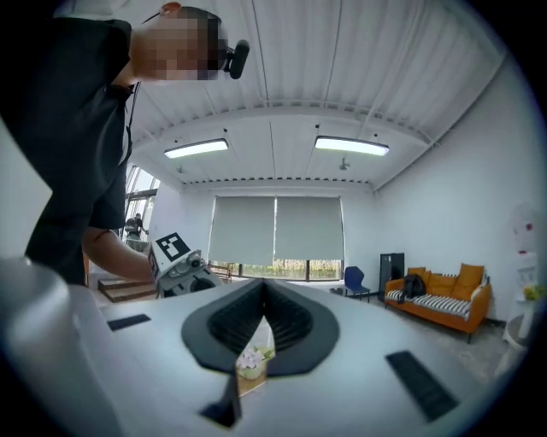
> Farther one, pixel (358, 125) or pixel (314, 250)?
Looks like pixel (314, 250).
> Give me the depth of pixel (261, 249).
10.4 ft or so.
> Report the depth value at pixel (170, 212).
Around 11.4 ft.
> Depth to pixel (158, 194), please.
It's about 12.0 ft away.
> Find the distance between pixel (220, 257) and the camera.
10.5 ft from the camera.
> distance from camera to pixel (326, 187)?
Close to 10.3 ft.
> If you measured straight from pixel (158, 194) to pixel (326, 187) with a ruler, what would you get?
Estimated: 17.8 ft.
